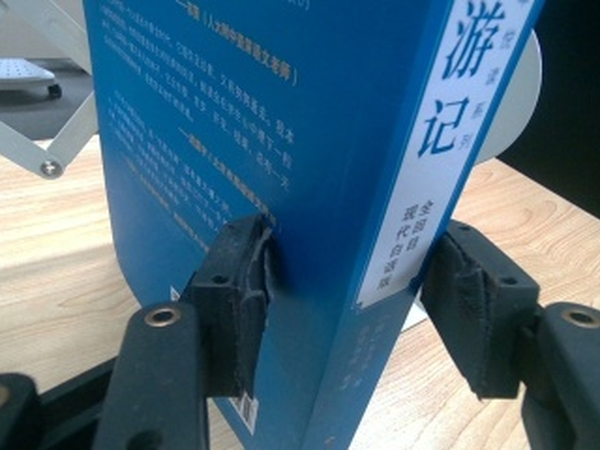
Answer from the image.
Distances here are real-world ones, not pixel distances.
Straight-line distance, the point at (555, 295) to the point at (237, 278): 11.9 inches.
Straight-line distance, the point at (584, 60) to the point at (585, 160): 8.2 inches.
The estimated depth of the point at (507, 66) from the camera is 2.5 inches.
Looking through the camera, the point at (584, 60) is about 33.3 inches away.
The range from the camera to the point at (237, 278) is 2.8 inches.
